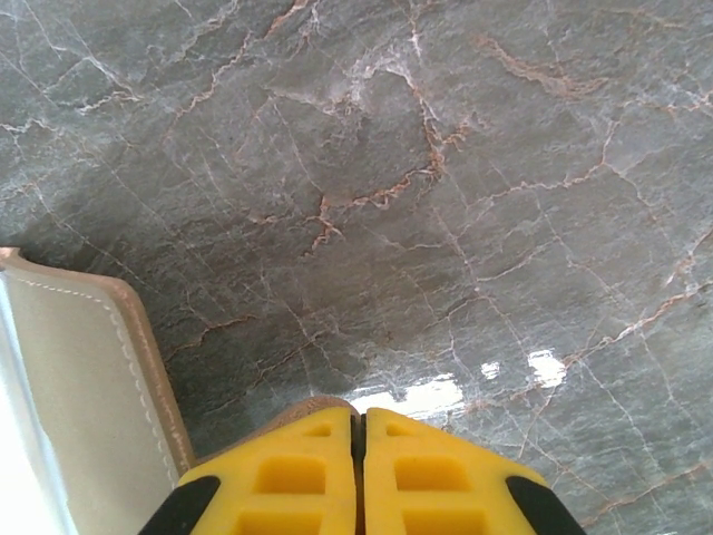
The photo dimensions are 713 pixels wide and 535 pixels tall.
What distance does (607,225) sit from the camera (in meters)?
0.107

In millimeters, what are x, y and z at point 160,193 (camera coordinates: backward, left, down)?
(-109, 50, -18)

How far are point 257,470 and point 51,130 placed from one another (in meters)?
0.097

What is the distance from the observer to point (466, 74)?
0.328 feet

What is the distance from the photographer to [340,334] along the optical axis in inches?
4.59

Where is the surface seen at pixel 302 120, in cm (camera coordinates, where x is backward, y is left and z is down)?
(-10.4, 1.4, -3.4)

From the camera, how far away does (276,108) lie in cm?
10.3

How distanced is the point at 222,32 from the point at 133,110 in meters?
0.029

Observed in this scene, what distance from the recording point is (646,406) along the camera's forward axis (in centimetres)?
11.8

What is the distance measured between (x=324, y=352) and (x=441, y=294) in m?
0.035

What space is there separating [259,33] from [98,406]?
9.7 centimetres

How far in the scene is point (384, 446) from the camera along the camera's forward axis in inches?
2.84

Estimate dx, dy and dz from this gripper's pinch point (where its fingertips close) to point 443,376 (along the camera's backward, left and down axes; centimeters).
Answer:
(-2.5, -2.2, -0.5)

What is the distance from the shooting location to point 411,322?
11.5 centimetres

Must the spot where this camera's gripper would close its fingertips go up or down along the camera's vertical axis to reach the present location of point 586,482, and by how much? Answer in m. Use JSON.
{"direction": "down", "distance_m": 0.028}

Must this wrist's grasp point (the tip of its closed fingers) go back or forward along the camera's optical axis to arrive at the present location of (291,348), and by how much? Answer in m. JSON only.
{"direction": "forward", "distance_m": 0.025}

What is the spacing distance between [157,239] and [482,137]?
3.36 inches

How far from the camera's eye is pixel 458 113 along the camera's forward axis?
102 mm

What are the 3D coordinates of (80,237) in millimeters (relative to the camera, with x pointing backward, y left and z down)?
(-113, 73, -7)

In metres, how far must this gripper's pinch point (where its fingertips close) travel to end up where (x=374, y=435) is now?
0.018

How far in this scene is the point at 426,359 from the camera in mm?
117

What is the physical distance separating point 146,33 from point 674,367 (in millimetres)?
157
